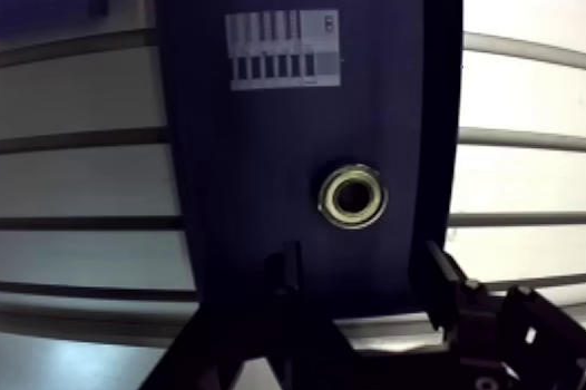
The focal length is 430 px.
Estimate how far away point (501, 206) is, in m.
0.23
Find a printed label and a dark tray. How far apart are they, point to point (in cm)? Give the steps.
Printed label: pixel (283, 51), depth: about 18.2 cm
Dark tray: pixel (247, 156), depth: about 20.5 cm
Gap across the image: about 4.8 cm
Depth gap = 20.5 - 18.2 = 2.3 cm
Straight-line distance = sqrt(gap across the image^2 + depth gap^2) = sqrt(4.8^2 + 2.3^2) = 5.3 cm
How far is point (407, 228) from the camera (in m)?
0.22
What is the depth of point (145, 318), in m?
0.26
